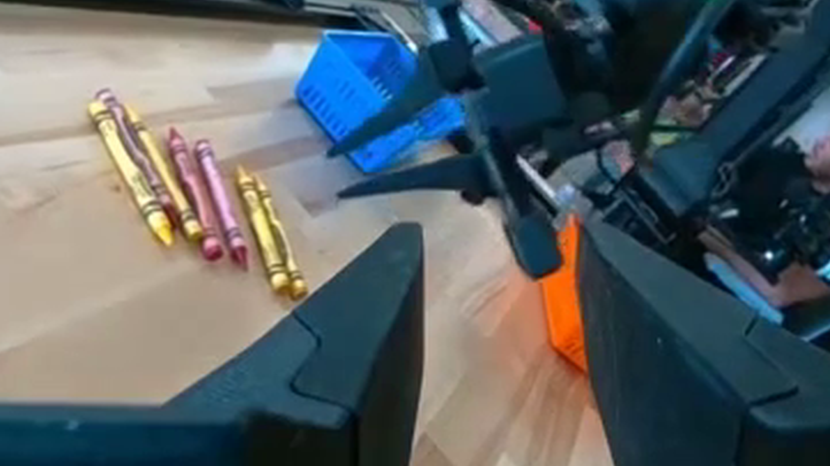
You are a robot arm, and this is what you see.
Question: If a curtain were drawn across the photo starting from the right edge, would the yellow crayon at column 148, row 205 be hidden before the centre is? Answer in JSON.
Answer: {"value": "no"}

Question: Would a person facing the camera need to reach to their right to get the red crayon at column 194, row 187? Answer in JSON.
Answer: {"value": "yes"}

